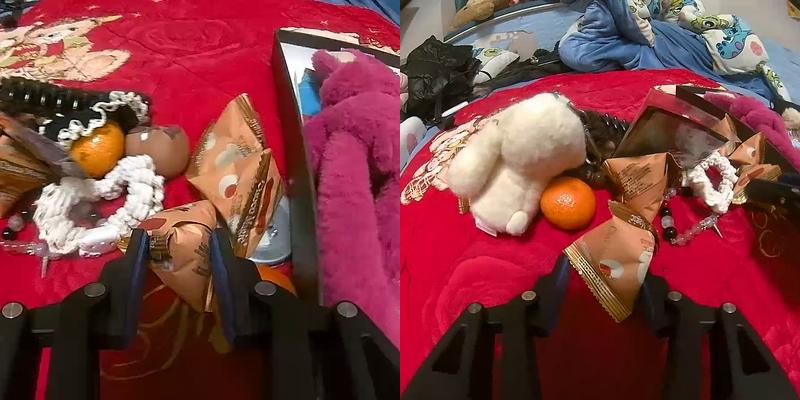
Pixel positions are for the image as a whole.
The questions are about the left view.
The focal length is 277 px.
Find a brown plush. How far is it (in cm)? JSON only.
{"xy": [157, 143], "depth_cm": 16.6}
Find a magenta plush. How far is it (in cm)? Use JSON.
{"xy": [367, 153], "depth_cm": 11.6}
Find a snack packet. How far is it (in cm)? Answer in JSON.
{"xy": [183, 260], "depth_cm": 11.5}
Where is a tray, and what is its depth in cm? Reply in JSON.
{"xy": [292, 148], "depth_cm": 16.7}
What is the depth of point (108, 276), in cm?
8.7
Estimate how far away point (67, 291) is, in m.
0.128
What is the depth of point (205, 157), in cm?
16.7
